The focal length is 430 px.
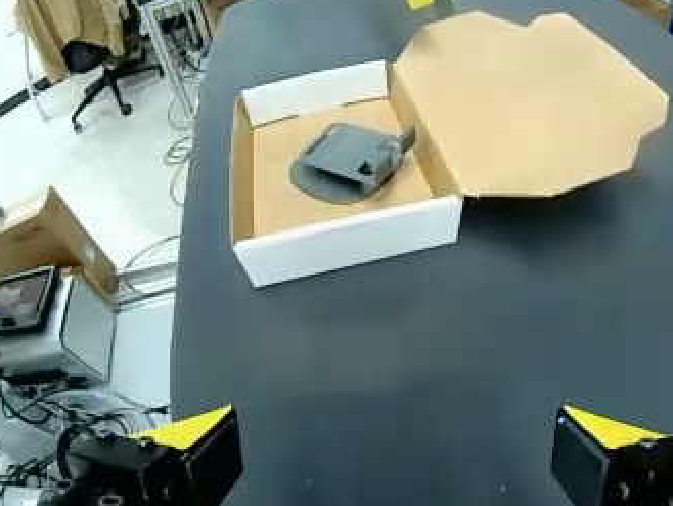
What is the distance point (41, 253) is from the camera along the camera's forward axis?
3.565 ft

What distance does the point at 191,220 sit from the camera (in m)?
0.340

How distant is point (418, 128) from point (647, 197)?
195 millimetres

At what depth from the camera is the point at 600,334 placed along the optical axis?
8.58 inches

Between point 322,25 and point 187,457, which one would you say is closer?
point 187,457

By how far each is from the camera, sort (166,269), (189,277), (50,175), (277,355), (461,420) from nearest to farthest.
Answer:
(461,420)
(277,355)
(189,277)
(166,269)
(50,175)

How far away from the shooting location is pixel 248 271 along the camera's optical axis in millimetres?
274

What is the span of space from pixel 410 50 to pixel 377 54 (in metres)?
0.101

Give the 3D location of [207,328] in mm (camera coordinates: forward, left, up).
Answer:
(272, 86, -48)

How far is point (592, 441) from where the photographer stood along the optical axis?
0.252 ft

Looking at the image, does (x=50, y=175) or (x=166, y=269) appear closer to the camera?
(x=166, y=269)

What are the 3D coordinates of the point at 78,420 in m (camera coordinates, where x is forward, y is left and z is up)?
(0.907, 0.682, -0.414)

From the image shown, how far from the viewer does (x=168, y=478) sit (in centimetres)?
7.7

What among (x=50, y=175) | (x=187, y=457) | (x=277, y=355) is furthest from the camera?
(x=50, y=175)

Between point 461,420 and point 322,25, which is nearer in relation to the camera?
point 461,420

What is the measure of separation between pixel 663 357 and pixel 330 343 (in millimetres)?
205

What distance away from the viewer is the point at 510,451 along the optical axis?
0.191 m

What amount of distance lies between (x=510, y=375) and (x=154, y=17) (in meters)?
1.545

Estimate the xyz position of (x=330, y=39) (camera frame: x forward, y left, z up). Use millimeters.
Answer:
(519, 16, 279)

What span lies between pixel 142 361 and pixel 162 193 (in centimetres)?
78.9

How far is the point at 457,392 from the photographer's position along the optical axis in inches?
8.57

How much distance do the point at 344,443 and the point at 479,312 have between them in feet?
0.361

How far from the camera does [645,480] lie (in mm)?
55
